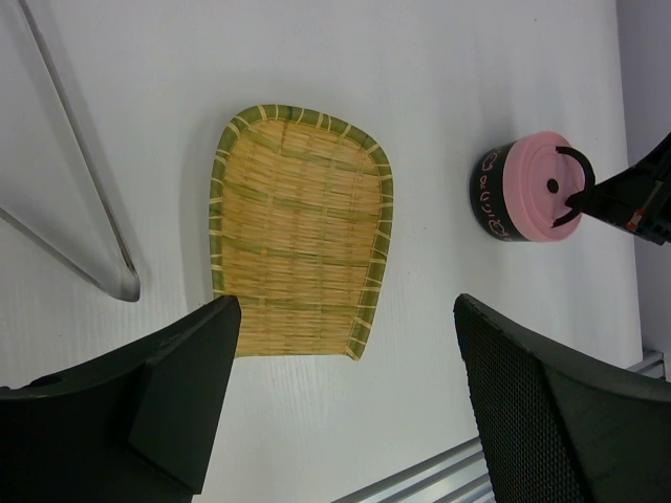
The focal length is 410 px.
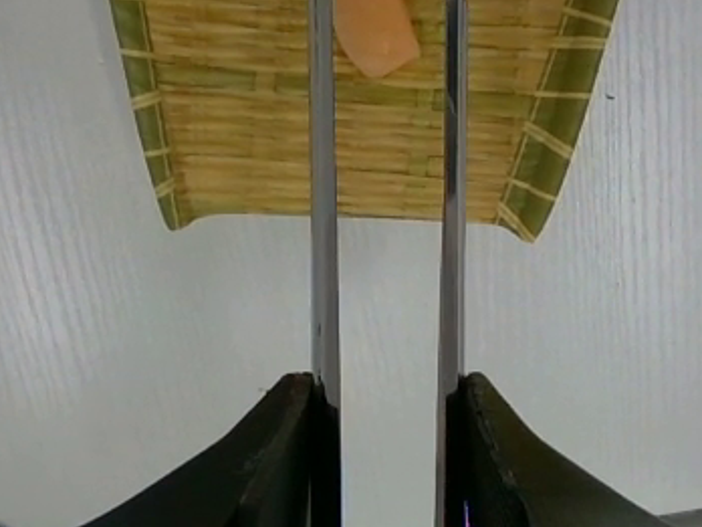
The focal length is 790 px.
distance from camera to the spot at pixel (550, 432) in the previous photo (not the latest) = 8.0 cm.
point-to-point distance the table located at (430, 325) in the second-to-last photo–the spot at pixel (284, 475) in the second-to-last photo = 21.0 cm.
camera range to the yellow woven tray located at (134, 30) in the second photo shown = 24.4 cm.
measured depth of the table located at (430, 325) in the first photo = 45.1 cm.
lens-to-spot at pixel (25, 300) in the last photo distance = 29.9 cm.
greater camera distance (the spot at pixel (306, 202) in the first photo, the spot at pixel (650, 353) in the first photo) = The spot at pixel (650, 353) in the first photo.
